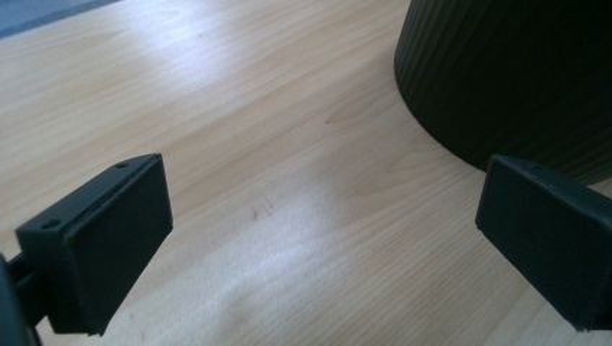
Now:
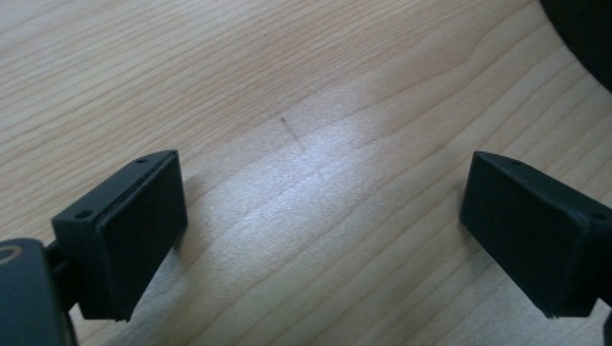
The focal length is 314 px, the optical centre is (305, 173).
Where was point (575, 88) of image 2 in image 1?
out of view
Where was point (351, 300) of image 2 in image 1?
out of view
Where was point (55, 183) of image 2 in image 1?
out of view
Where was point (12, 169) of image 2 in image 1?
out of view
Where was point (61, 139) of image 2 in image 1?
out of view
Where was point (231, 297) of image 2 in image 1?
out of view
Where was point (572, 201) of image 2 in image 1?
on the gripper
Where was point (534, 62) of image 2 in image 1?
out of view
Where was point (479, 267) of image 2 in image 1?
out of view
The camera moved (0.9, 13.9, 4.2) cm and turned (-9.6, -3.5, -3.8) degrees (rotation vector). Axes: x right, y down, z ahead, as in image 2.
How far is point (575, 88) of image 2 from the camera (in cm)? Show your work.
Match in image 1: out of view, so can't triangulate
Estimated depth ≈ 12.1 cm
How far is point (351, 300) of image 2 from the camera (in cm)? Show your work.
Match in image 1: out of view, so can't triangulate
Estimated depth ≈ 9.3 cm
